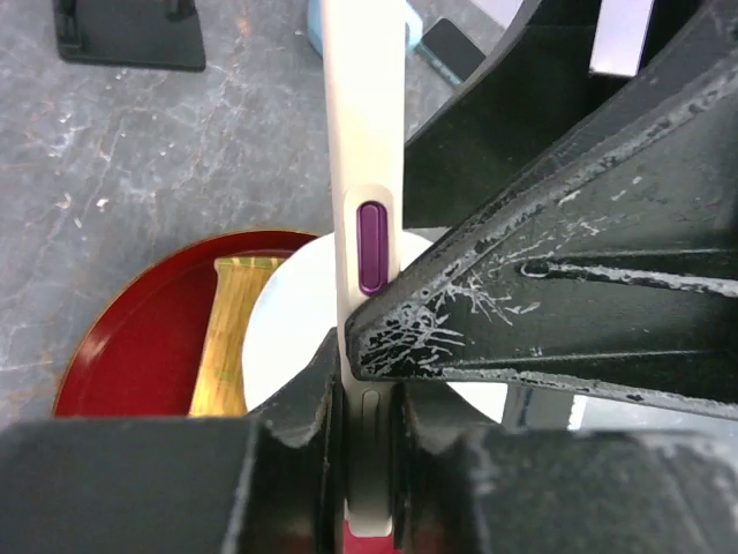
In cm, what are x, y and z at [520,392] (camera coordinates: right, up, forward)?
(14.2, -11.2, 44.1)

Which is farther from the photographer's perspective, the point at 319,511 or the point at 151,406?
the point at 151,406

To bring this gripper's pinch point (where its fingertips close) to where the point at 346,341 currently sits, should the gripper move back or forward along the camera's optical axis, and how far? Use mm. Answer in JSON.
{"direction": "back", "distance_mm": 59}

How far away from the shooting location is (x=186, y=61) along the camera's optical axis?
400 millimetres

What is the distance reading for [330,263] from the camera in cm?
34.4

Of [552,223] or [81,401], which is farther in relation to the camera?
[81,401]

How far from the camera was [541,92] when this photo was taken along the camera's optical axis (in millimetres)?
140

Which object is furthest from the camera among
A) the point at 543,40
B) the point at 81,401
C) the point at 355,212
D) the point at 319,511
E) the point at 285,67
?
the point at 285,67

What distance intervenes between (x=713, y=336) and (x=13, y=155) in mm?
427

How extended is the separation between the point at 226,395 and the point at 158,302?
8.9 centimetres

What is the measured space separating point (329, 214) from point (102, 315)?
0.20 m

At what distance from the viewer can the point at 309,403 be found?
0.276 feet

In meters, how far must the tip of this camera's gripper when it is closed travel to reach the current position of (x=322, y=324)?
0.20

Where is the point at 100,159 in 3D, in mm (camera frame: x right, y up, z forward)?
(-218, 94, 355)

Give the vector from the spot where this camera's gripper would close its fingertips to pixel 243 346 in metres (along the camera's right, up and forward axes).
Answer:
(-0.085, -0.026, 0.149)

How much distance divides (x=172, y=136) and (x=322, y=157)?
13.3 cm

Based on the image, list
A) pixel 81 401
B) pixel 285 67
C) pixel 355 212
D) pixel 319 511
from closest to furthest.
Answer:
pixel 319 511
pixel 355 212
pixel 81 401
pixel 285 67

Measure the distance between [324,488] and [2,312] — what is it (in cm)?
34.0

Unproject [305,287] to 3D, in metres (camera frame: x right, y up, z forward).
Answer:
(-0.052, -0.007, 0.333)

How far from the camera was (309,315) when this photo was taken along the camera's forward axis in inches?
13.33

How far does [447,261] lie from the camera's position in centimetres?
7.8

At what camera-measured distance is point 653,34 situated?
0.405 feet

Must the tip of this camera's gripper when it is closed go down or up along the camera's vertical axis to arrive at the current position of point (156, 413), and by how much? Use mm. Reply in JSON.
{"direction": "down", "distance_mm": 76}

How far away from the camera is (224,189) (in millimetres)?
388

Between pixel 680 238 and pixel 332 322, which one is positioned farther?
pixel 332 322

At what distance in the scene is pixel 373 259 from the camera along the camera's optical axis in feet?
0.29

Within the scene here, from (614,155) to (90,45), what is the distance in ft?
1.45
